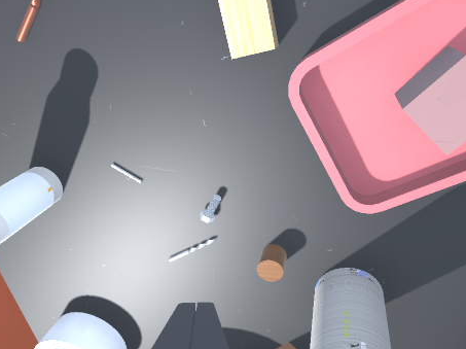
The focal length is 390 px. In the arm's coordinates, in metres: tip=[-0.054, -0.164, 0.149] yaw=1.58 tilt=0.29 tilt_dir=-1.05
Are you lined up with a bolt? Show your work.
Bolt: pixel (210, 210)
Going straight down, the gripper lands at: (284, 113)
Error right in the image: about -0.064 m
Error up in the image: about -0.096 m
Image right, in the arm's axes = (cos(yaw), sin(yaw)) = (cos(1.58), sin(1.58)) = (-0.009, 1.000)
Image up, in the arm's axes = (-sin(yaw), cos(yaw)) = (-1.000, -0.009)
Move = error right * image right + error up * image up = -0.064 * (-0.009, 1.000) + (-0.096) * (-1.000, -0.009) = (0.097, -0.063) m
New position = tip + move = (-0.054, -0.164) + (0.097, -0.063) = (0.043, -0.227) m
Length of the move = sqrt(0.097^2 + (-0.063)^2) = 0.116 m
Lined up (within 0.02 m)? 0.116 >= 0.02, so no
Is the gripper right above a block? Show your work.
Block: pixel (245, 7)
Going straight down, the gripper lands at: (284, 113)
Error right in the image: about -0.030 m
Error up in the image: about 0.077 m
Image right, in the arm's axes = (cos(yaw), sin(yaw)) = (cos(1.58), sin(1.58)) = (-0.009, 1.000)
Image up, in the arm's axes = (-sin(yaw), cos(yaw)) = (-1.000, -0.009)
Move = error right * image right + error up * image up = -0.030 * (-0.009, 1.000) + 0.077 * (-1.000, -0.009) = (-0.077, -0.031) m
New position = tip + move = (-0.054, -0.164) + (-0.077, -0.031) = (-0.131, -0.195) m
Length of the move = sqrt((-0.077)^2 + (-0.031)^2) = 0.083 m
Lined up (within 0.02 m)? 0.083 >= 0.02, so no
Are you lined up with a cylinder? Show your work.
Cylinder: pixel (272, 263)
Going straight down, the gripper lands at: (284, 113)
Error right in the image: about 0.001 m
Error up in the image: about -0.135 m
Image right, in the arm's axes = (cos(yaw), sin(yaw)) = (cos(1.58), sin(1.58)) = (-0.009, 1.000)
Image up, in the arm's axes = (-sin(yaw), cos(yaw)) = (-1.000, -0.009)
Move = error right * image right + error up * image up = 0.001 * (-0.009, 1.000) + (-0.135) * (-1.000, -0.009) = (0.135, 0.002) m
New position = tip + move = (-0.054, -0.164) + (0.135, 0.002) = (0.081, -0.162) m
Length of the move = sqrt(0.135^2 + 0.002^2) = 0.135 m
Lined up (within 0.02 m)? 0.135 >= 0.02, so no
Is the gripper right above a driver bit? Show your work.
Driver bit: pixel (126, 173)
Going straight down, the gripper lands at: (284, 113)
Error right in the image: about -0.151 m
Error up in the image: about -0.070 m
Image right, in the arm's axes = (cos(yaw), sin(yaw)) = (cos(1.58), sin(1.58)) = (-0.009, 1.000)
Image up, in the arm's axes = (-sin(yaw), cos(yaw)) = (-1.000, -0.009)
Move = error right * image right + error up * image up = -0.151 * (-0.009, 1.000) + (-0.070) * (-1.000, -0.009) = (0.071, -0.150) m
New position = tip + move = (-0.054, -0.164) + (0.071, -0.150) = (0.017, -0.314) m
Length of the move = sqrt(0.071^2 + (-0.150)^2) = 0.166 m
Lined up (within 0.02 m)? 0.166 >= 0.02, so no
